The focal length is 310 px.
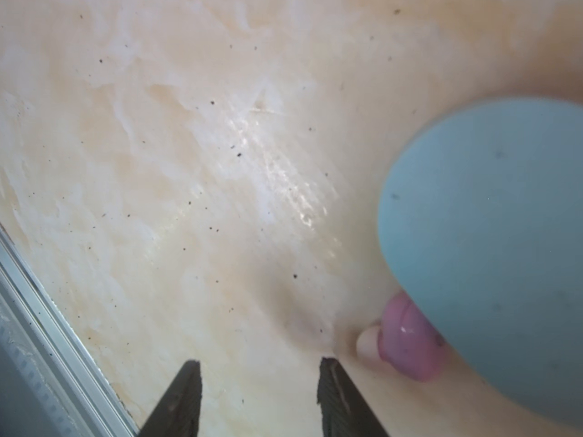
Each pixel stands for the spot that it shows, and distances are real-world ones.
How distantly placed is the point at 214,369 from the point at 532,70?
0.143 m

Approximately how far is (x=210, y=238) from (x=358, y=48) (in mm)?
76

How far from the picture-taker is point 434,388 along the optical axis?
0.098 metres

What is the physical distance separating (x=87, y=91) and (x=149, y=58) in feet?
0.127

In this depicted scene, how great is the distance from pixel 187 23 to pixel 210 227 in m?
0.064

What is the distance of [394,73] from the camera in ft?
0.245

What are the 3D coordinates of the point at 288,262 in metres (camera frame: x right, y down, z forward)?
(-0.001, 0.014, 0.104)

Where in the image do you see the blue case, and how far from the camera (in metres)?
(550, 249), 0.053 metres

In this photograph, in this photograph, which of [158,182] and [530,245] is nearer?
[530,245]

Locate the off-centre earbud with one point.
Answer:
(409, 342)

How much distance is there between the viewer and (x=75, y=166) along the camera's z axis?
133 millimetres

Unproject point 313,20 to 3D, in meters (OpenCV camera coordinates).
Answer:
(0.005, -0.047, 0.077)

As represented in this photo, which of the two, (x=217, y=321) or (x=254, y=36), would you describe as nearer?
(x=254, y=36)

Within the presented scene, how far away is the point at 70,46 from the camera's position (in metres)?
0.111

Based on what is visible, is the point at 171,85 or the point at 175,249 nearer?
the point at 171,85

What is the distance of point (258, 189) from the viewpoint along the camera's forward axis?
99 millimetres

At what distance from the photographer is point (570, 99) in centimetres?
6.6

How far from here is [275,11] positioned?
0.079m

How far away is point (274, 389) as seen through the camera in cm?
12.6
